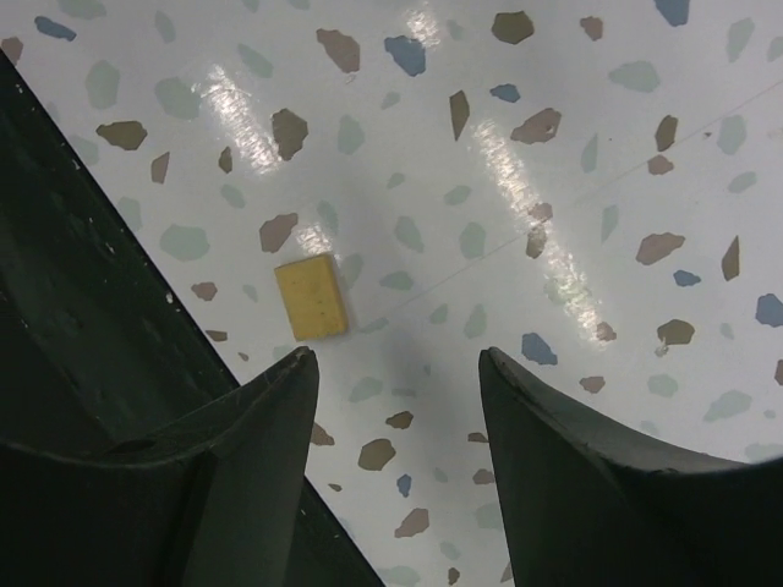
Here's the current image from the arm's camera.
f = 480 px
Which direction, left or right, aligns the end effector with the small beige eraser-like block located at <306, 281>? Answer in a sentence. Compared with the jaws, the small beige eraser-like block located at <306, 281> is off to the left.
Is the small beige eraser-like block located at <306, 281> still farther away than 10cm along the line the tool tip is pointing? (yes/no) No
